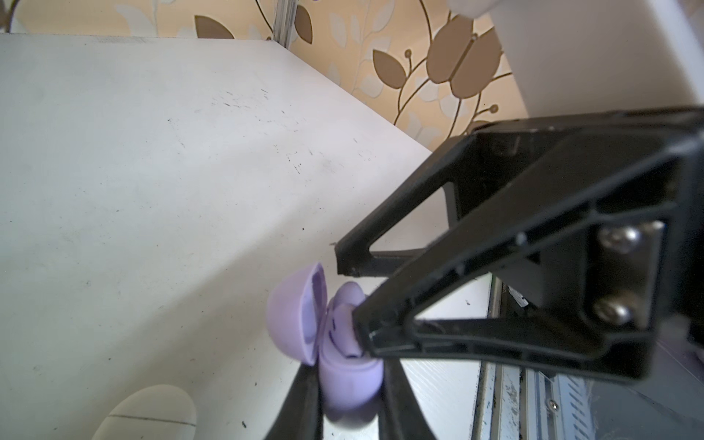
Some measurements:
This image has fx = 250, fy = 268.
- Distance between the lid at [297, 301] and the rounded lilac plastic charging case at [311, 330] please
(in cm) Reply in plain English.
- roughly 1.0 centimetres
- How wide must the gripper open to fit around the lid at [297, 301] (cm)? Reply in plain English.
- Roughly 2.0 centimetres.
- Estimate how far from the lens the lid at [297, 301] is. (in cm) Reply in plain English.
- 7.7 centimetres or so.
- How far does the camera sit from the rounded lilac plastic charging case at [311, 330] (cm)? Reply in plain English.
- Roughly 7.8 centimetres.
